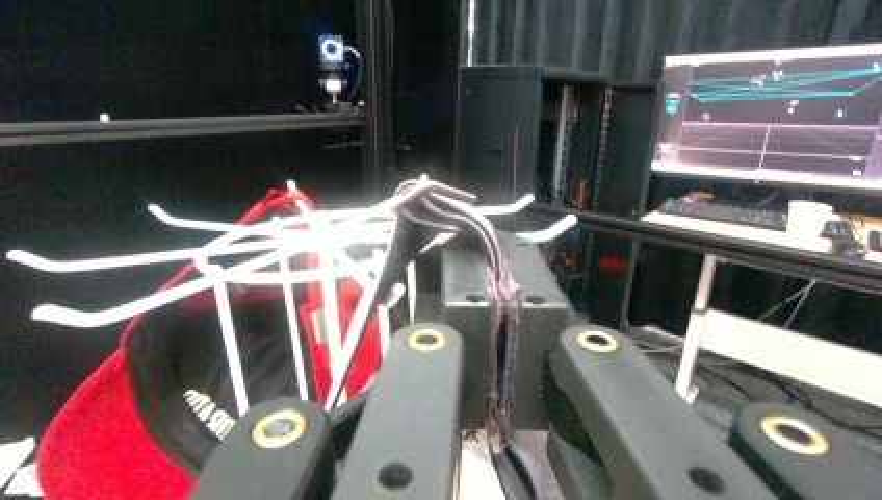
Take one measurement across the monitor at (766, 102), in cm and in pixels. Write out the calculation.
Actual span ≈ 35.2 cm
Edges: (766, 51), (766, 182)
Span in the image = 182 - 51 = 131 px
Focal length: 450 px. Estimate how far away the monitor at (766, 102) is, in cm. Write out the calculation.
Depth = focal length · actual span / span in the image = 450 · 35.2 / 131 = 120.9 cm
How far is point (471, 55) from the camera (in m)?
2.190
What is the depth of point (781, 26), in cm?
152.7
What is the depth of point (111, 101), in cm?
100.1
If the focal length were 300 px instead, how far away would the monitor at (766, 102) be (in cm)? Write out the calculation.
Depth = focal length · actual span / span in the image = 300 · 35.2 / 131 = 80.6 cm
